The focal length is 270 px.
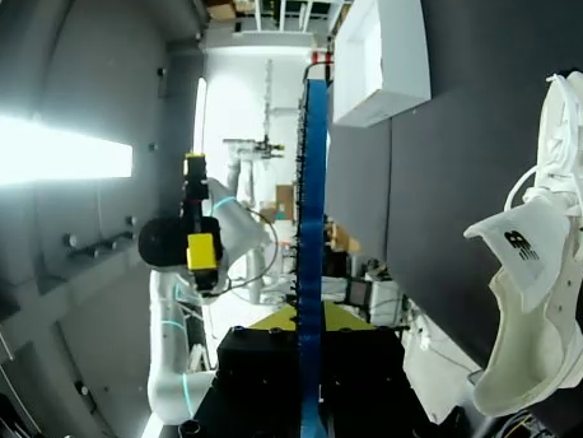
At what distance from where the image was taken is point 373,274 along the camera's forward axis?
201.2cm

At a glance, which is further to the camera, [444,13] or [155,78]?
[155,78]

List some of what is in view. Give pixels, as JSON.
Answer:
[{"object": "shoe", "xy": [559, 275]}, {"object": "insole", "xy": [311, 237]}]

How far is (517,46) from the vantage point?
0.589 ft

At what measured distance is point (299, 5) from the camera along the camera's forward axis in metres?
3.689

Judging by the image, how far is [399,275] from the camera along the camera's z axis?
562 millimetres

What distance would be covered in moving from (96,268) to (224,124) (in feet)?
11.133

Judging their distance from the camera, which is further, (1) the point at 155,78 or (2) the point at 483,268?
(1) the point at 155,78

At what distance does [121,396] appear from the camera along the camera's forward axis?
2597mm

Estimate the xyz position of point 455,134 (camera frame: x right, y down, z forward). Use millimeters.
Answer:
(249, -129, 344)

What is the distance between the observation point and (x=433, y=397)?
4.532ft

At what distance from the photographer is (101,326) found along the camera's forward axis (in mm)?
2573

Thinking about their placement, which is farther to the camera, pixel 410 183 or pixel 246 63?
pixel 246 63

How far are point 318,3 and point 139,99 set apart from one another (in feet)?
11.612

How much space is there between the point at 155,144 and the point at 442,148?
4899 mm

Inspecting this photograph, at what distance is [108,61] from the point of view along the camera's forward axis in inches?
94.96

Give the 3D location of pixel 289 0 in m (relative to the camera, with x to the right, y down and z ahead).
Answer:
(-0.118, -3.709, 3.501)

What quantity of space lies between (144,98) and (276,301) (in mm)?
3759
